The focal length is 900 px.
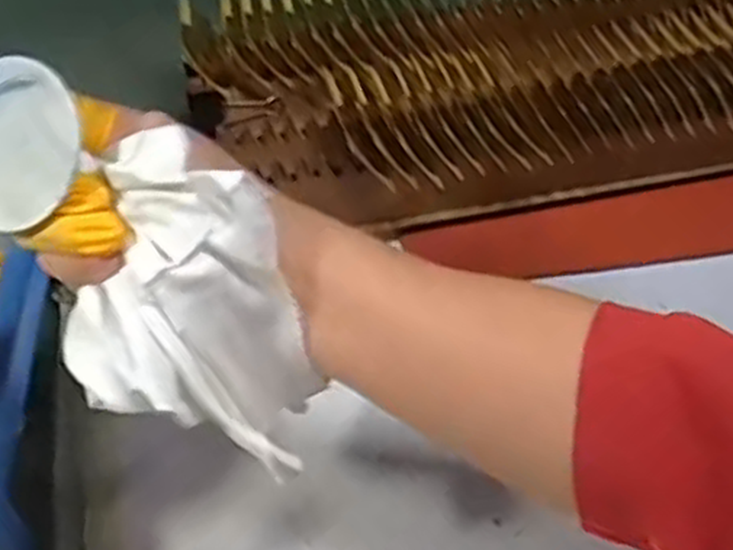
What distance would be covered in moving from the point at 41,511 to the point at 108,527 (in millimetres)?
40

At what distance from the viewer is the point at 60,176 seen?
0.319 metres

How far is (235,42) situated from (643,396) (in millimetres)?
391

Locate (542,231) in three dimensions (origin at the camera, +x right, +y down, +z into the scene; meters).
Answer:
(0.140, -0.036, 0.709)

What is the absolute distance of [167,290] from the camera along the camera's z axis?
1.069 ft

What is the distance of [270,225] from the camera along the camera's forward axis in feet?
1.102

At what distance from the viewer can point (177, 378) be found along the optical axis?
1.099 ft

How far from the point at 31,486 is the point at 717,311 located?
41.8 centimetres

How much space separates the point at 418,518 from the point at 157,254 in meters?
0.216

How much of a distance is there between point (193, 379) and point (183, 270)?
42mm

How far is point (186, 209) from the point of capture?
1.038ft

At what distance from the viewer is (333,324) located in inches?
13.50

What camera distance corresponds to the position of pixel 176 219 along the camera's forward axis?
1.046 ft

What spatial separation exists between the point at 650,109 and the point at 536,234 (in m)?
0.192

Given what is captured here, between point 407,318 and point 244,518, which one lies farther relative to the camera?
point 244,518

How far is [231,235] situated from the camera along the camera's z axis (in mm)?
323

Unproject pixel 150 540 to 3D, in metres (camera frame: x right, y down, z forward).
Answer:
(-0.106, 0.130, 0.459)

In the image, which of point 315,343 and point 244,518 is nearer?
point 315,343

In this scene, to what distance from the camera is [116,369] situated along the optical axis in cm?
32.8

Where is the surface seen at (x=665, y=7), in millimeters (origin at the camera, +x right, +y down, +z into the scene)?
(211, -189, 613)
